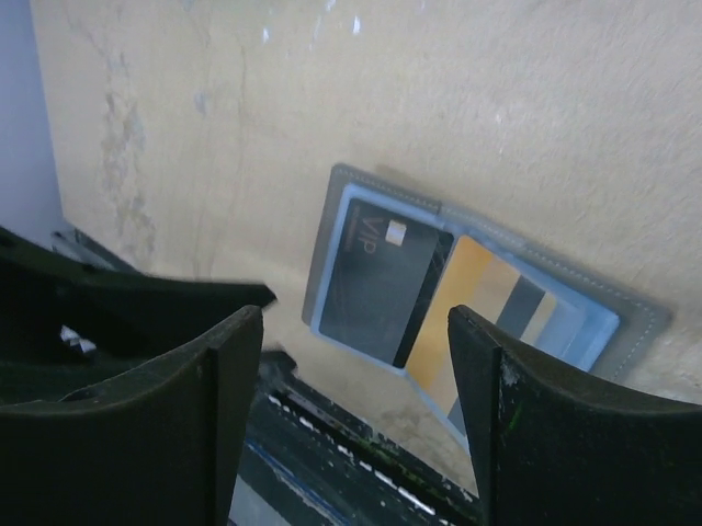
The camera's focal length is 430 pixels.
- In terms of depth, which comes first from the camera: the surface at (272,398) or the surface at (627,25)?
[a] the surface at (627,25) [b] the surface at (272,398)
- [a] the surface at (627,25)
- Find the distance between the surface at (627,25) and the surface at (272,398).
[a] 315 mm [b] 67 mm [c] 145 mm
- [a] 315 mm
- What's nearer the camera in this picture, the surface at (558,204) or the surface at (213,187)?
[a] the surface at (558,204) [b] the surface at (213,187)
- [a] the surface at (558,204)
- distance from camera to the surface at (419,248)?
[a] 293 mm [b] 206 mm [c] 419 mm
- [b] 206 mm
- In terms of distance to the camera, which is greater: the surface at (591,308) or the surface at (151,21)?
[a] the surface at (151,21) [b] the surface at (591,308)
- [a] the surface at (151,21)
